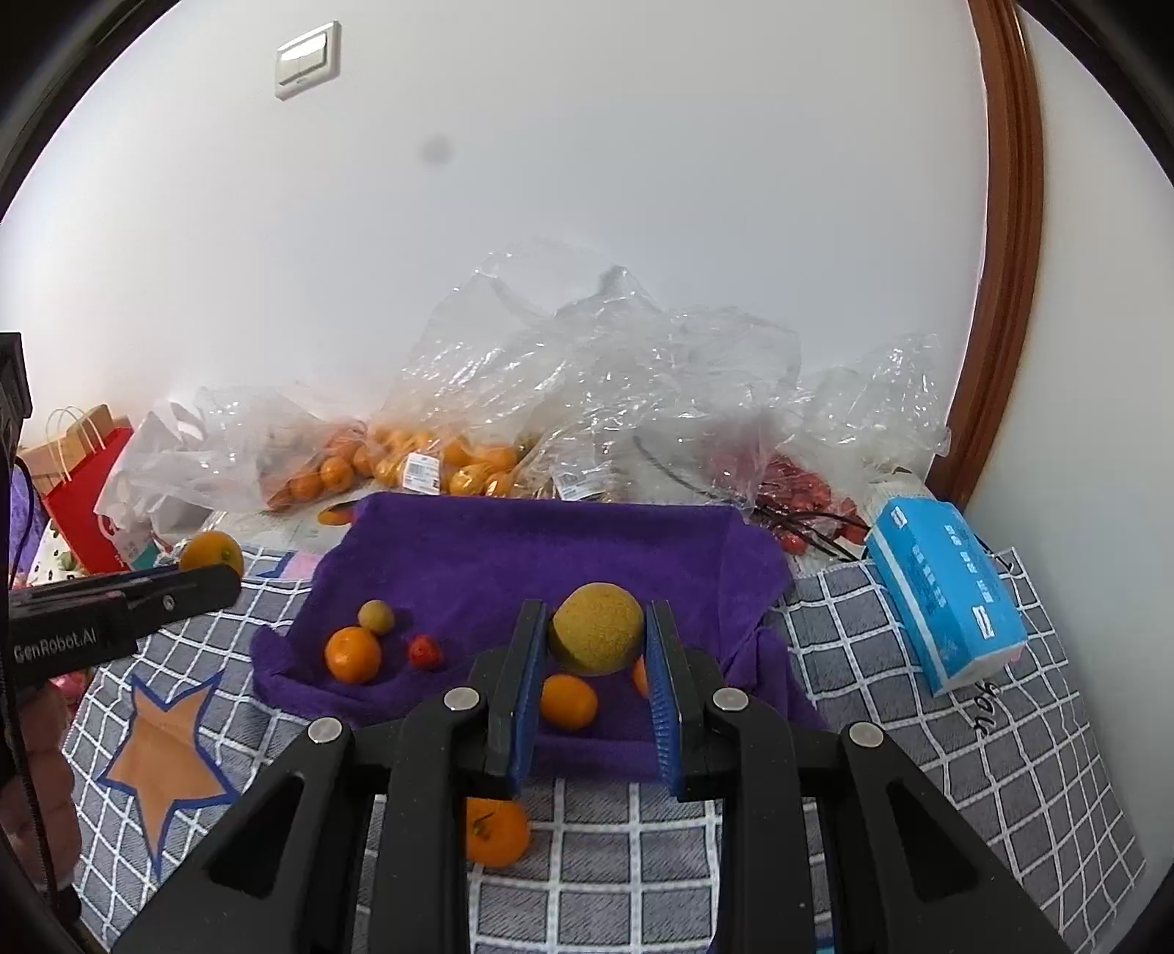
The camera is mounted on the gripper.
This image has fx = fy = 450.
Ignoring how they appear in the image, which is smaller: the small round dull-yellow fruit at (596,627) or the smooth orange at (352,654)? Answer: the small round dull-yellow fruit
The blue tissue pack at (960,617) is the target. Which way does the smooth orange at (352,654) have to move in the image to reach it, right or left? Answer: right
In the picture, would the smooth orange at (352,654) be moved right or left to get to the small round dull-yellow fruit at (596,627)? Answer: right
hey, quick one: if someone slid the smooth orange at (352,654) over to the small round dull-yellow fruit at (596,627), would it be getting closer to the camera or farther from it? Answer: closer
The small round dull-yellow fruit at (596,627) is the goal; which way does the blue tissue pack at (960,617) move relative to the camera: farther or closer? Answer: closer
